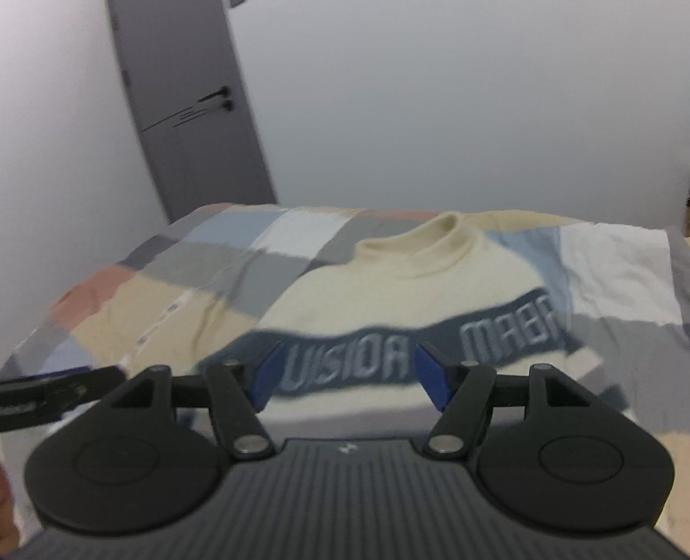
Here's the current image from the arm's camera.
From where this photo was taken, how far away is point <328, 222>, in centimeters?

roughly 75.6 centimeters

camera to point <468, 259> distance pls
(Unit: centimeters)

roughly 45.3 centimeters

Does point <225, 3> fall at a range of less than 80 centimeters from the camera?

no

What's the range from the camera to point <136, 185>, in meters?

roughly 1.789 meters

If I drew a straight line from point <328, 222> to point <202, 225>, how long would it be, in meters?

roughly 0.438 meters

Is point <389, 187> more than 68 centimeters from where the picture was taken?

yes

